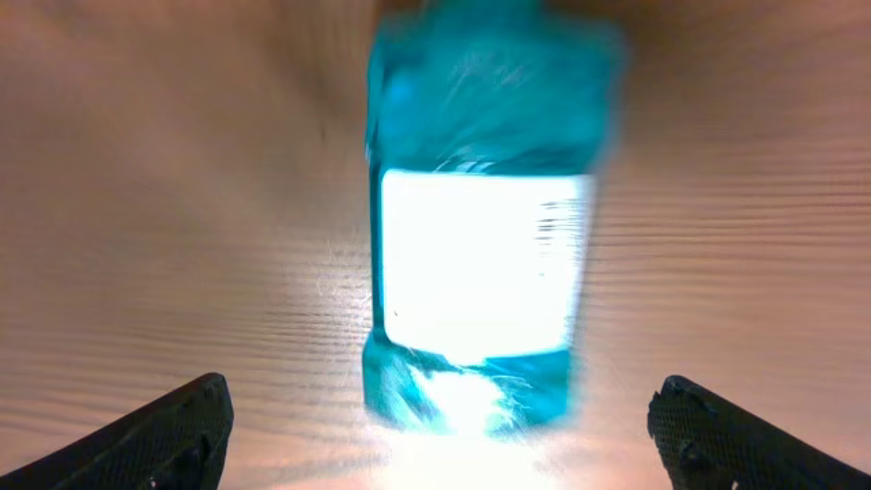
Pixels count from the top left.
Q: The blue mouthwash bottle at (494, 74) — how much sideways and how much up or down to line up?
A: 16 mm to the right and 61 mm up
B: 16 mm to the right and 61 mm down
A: A
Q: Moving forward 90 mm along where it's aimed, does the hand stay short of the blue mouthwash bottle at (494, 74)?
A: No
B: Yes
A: A
